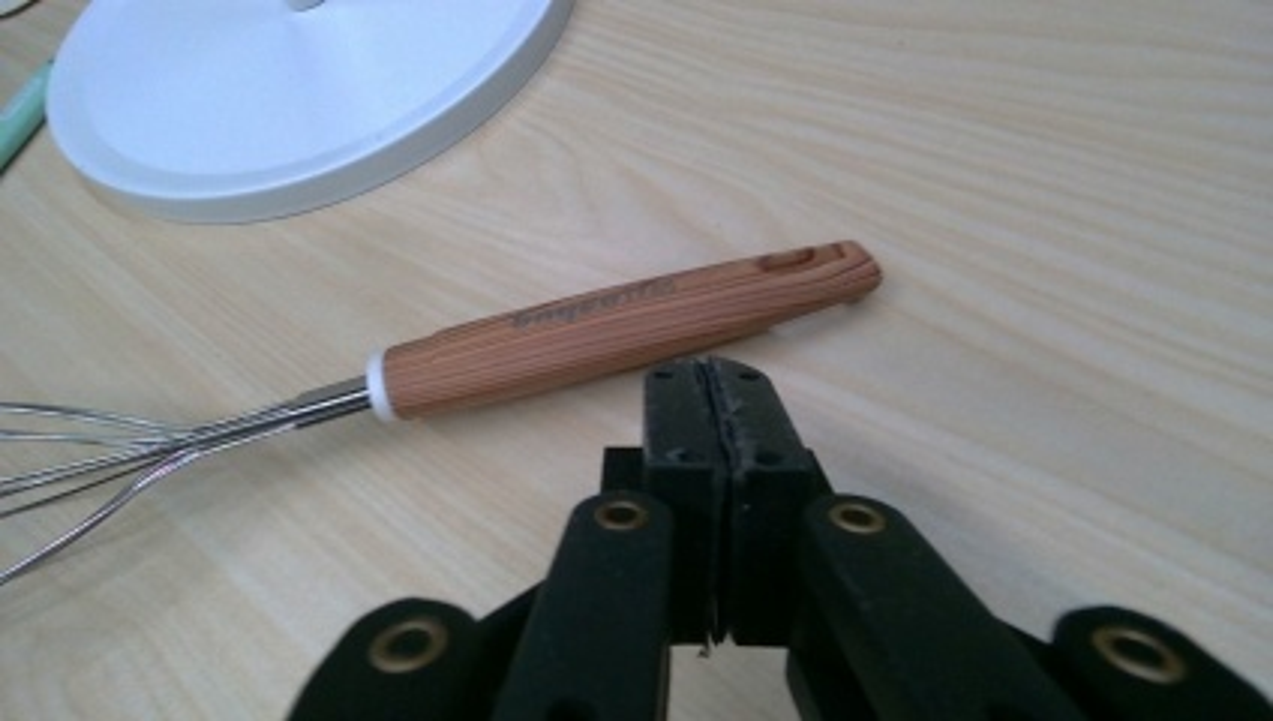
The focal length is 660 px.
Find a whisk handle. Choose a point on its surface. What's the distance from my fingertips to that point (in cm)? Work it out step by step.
Where the fingertips would meet: at (687, 398), depth ≈ 11.2 cm
Whisk handle: at (631, 322), depth ≈ 15.1 cm
Forward = object depth - fingertip depth = 15.1 - 11.2 = 3.9 cm
Right of the fingertips ≈ -1.0 cm
Down from the fingertips ≈ -1.5 cm
Straight-line distance = sqrt(forward^2 + right^2 + down^2) = sqrt(3.9^2 + (-1.0)^2 + (-1.5)^2) = 4.3 cm
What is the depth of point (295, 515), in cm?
16.1
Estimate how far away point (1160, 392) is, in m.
0.142
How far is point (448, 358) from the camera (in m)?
0.149
